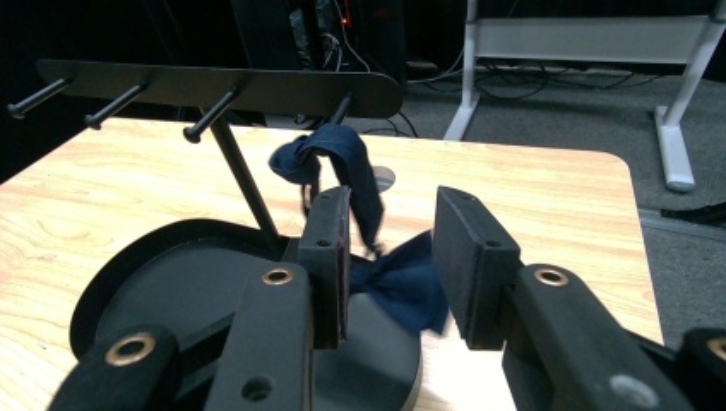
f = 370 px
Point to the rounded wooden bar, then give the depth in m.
This photo doesn't show any rounded wooden bar.
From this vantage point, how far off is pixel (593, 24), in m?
Somewhere near 1.240 m.
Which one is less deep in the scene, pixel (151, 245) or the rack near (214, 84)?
The rack near (214, 84) is in front.
